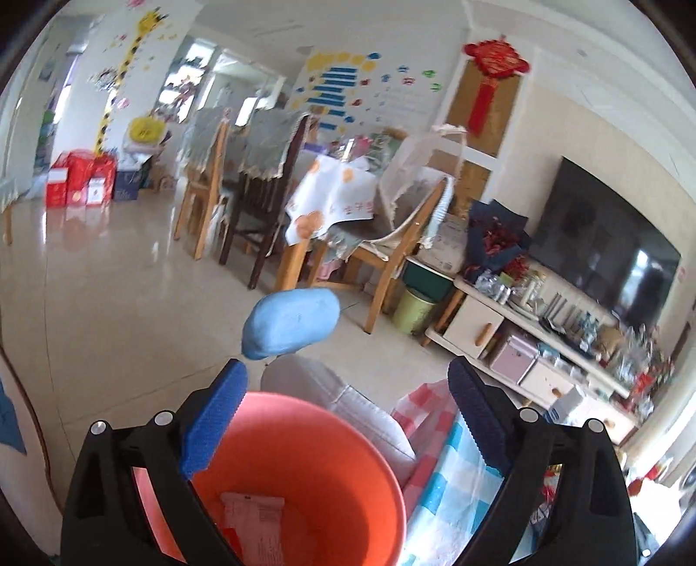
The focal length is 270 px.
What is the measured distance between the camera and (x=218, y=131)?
1.10 m

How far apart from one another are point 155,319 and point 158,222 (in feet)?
4.18

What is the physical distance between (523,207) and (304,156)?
130.2cm

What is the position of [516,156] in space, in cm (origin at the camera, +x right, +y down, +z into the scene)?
(105.4, -83.4, 129.9)

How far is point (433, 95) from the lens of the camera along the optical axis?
148.2cm

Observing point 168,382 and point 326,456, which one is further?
point 168,382

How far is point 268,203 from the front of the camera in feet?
4.06

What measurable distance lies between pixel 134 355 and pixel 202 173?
1.25 m

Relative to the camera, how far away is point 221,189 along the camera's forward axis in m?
1.36

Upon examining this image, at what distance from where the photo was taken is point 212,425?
0.07m

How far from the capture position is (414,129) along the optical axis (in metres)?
1.60

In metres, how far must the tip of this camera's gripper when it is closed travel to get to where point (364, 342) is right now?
1.25

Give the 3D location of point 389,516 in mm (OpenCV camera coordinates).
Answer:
(33, 190, 160)

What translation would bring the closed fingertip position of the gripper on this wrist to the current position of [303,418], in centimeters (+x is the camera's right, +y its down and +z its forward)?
(-4.2, 8.3, 9.0)

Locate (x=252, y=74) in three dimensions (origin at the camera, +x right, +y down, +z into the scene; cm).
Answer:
(-169.0, -367.5, 328.6)

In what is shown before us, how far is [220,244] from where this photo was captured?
1556mm

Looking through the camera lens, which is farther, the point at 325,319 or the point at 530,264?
the point at 530,264

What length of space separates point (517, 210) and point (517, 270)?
381 mm

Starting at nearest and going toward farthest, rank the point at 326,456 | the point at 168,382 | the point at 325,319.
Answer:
1. the point at 326,456
2. the point at 325,319
3. the point at 168,382

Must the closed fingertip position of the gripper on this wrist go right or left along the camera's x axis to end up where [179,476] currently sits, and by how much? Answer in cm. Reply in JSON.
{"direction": "left", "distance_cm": 4.1}

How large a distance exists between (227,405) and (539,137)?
1951 mm

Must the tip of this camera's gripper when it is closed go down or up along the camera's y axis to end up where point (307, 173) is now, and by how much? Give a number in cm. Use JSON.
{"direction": "up", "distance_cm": 51.8}

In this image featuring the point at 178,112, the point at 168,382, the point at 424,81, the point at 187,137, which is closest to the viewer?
the point at 168,382

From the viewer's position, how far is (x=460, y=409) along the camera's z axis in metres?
0.09

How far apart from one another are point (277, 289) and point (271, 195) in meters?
0.47

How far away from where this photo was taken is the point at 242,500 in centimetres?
23.2

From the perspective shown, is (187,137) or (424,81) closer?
(187,137)
